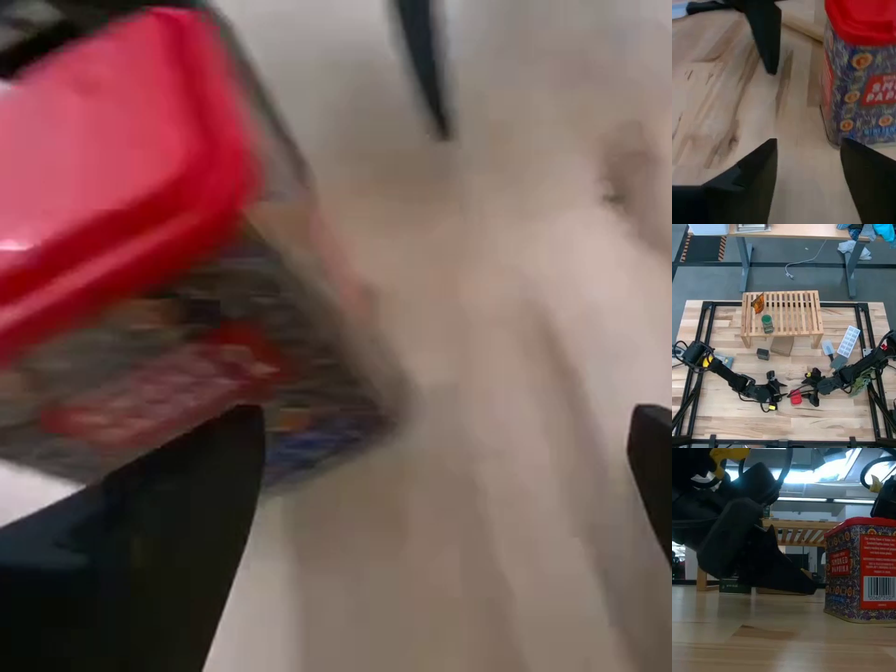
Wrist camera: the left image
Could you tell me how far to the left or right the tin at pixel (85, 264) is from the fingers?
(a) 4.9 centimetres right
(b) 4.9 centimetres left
b
